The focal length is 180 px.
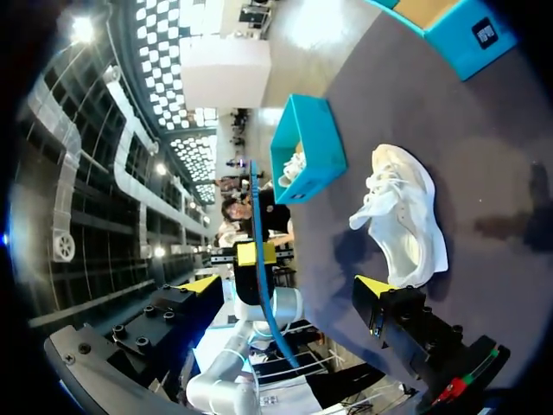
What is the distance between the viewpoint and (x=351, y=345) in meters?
0.506

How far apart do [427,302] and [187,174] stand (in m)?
7.910

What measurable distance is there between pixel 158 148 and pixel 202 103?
8.729 ft

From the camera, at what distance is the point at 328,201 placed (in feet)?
2.114

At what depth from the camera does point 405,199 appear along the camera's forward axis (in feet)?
0.807

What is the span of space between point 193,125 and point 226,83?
252.6 cm

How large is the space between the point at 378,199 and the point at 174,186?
7777 mm

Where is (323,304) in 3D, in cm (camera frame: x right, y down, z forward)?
(15.4, 40.8, 72.1)

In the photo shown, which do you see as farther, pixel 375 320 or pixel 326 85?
pixel 326 85

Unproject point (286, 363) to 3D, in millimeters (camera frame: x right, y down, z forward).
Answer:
(-37, 2512, 2256)

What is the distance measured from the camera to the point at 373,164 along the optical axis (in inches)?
13.27

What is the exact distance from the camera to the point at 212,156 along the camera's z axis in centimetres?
663.2

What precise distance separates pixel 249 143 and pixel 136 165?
4251 mm

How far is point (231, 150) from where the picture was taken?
6.599 m

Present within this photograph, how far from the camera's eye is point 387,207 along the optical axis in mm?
236

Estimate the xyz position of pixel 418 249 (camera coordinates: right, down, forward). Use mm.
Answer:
(203, 58, 228)

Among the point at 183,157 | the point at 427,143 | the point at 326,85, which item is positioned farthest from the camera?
the point at 183,157

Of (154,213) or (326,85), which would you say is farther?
(154,213)

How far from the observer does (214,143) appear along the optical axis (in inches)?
254.33

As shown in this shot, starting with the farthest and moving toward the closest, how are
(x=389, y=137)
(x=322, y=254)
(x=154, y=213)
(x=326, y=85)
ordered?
(x=154, y=213) → (x=326, y=85) → (x=322, y=254) → (x=389, y=137)

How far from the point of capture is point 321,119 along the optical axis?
535mm

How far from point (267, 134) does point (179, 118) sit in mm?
3934

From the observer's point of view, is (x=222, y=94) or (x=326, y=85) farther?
(x=222, y=94)
